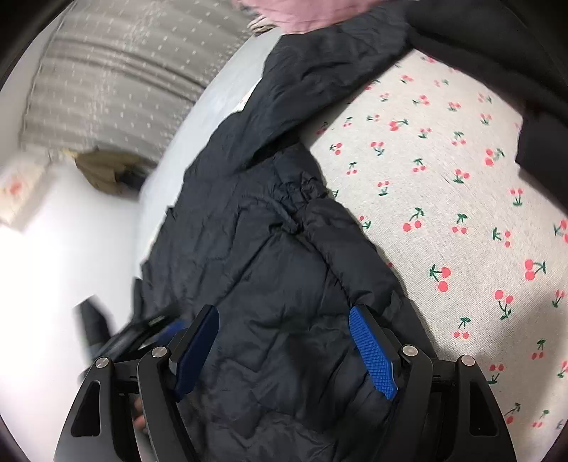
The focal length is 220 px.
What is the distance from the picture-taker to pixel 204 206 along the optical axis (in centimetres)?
31.3

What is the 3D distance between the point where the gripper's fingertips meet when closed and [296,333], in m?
0.021

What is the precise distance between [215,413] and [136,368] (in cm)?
16.7

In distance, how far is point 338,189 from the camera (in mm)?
186

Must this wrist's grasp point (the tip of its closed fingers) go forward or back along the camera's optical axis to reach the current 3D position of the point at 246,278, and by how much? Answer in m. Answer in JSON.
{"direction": "forward", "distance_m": 0.058}

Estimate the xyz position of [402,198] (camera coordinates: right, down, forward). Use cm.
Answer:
(8.6, -3.5, 13.9)

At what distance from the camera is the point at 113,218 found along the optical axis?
173.1 cm

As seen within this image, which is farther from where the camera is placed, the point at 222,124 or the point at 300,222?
the point at 222,124

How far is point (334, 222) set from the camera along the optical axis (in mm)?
156

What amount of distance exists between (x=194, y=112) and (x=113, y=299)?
60.08 inches

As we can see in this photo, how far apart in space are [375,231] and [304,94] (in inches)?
6.71

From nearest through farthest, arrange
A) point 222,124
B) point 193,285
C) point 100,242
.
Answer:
point 193,285
point 222,124
point 100,242

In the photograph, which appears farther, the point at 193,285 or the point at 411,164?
the point at 193,285

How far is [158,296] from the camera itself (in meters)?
0.397

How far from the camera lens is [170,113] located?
5.717 feet

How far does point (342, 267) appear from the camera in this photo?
0.129 meters

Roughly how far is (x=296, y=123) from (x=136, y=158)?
2.527m

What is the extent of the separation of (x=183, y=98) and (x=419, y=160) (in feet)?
7.939

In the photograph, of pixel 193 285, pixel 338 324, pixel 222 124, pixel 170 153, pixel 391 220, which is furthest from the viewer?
pixel 170 153

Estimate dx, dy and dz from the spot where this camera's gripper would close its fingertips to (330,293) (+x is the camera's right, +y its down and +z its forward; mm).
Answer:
(27, -8, -2)

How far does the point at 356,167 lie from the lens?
0.177m

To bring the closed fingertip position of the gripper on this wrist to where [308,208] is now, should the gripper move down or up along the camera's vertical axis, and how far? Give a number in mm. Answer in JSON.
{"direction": "up", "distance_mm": 68}

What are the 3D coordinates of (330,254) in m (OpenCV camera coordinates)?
(0.030, 0.005, 0.137)

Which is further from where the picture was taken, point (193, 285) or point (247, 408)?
point (193, 285)

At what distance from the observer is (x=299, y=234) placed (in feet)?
0.545

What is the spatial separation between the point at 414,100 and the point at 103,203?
2610 mm

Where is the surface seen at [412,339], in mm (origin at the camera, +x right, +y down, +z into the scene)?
(69, 50, 94)
